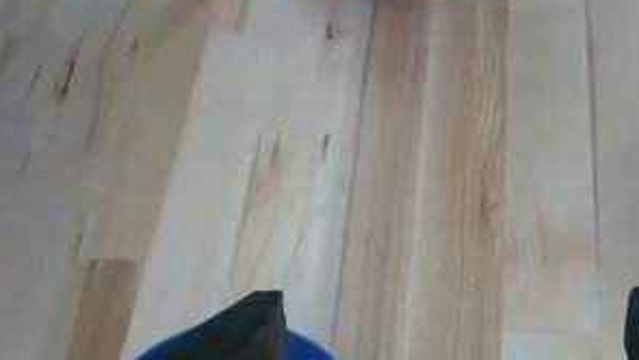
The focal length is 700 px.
**Question:** What is the depth value of the spot at pixel (354, 85)?
**Answer:** 15.8 inches

**Question:** What is the depth value of the spot at pixel (219, 133)?
**Answer:** 15.8 inches

**Question:** What is the depth value of the spot at pixel (475, 148)?
**Answer:** 14.4 inches

**Question:** What is the depth value of the spot at pixel (356, 9)?
**Answer:** 17.0 inches

**Question:** What is the depth value of the spot at pixel (371, 59)?
**Answer:** 16.1 inches

**Question:** What is the depth value of the spot at pixel (185, 14)?
**Answer:** 17.9 inches

**Question:** How far from the camera would you say the spot at pixel (594, 358) is?
**Answer:** 11.8 inches

